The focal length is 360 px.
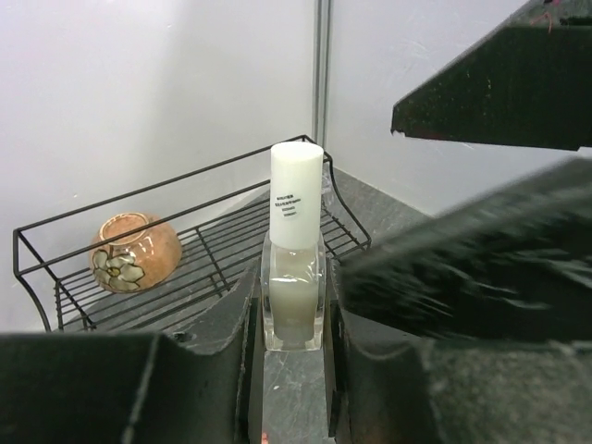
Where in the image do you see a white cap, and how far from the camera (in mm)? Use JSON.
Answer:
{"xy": [296, 193], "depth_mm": 105}

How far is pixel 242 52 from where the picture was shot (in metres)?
0.683

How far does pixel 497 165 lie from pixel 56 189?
0.772 m

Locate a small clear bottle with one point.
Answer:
(294, 282)

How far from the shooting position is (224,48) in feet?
2.130

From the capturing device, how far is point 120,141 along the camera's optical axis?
58.5 centimetres

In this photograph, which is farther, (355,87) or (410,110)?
(355,87)

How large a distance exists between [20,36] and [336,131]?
670mm

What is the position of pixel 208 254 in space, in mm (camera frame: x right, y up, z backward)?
(-184, -62, -716)

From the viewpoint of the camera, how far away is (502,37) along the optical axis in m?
0.109

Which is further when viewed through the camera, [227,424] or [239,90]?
[239,90]

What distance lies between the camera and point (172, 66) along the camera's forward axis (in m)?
0.592

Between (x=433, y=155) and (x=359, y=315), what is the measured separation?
2.515ft

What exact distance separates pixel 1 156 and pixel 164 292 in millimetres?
327

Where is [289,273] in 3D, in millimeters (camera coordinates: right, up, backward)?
(-4, -16, -113)

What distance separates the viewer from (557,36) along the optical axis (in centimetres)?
10.6

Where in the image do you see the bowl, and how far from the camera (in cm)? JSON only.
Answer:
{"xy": [134, 252], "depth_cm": 48.6}

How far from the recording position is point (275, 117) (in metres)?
0.833

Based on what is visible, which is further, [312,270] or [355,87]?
[355,87]

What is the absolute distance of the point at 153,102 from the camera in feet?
1.954
